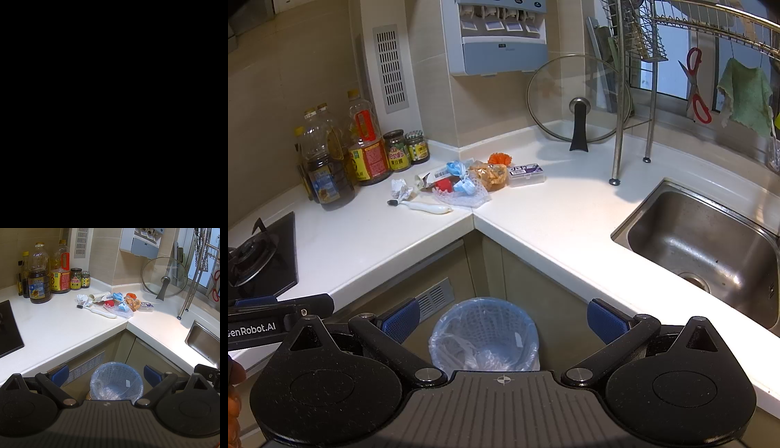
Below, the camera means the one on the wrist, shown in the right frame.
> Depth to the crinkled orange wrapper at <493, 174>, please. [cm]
55.6 centimetres
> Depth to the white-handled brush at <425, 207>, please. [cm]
52.3 centimetres
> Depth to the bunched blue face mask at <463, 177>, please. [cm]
53.5 centimetres
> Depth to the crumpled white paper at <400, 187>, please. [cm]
55.8 centimetres
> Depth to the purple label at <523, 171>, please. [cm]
58.4 centimetres
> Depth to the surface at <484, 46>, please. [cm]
48.9 centimetres
